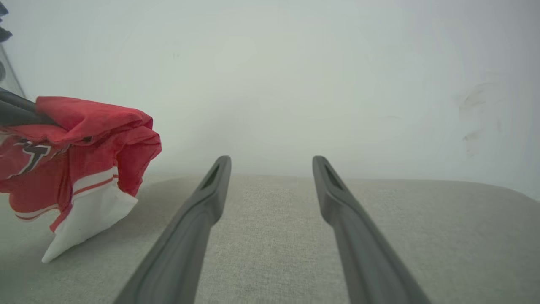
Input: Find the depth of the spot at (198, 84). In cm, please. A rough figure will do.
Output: About 56 centimetres.
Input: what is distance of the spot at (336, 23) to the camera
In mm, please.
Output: Approximately 443 millimetres.
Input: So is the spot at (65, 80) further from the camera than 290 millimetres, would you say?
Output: yes
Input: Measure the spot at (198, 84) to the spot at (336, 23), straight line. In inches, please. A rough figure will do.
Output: Just about 15 inches.
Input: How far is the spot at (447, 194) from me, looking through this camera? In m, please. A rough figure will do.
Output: Close to 0.32 metres.
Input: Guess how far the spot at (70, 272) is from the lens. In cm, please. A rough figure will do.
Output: 23 centimetres or so.
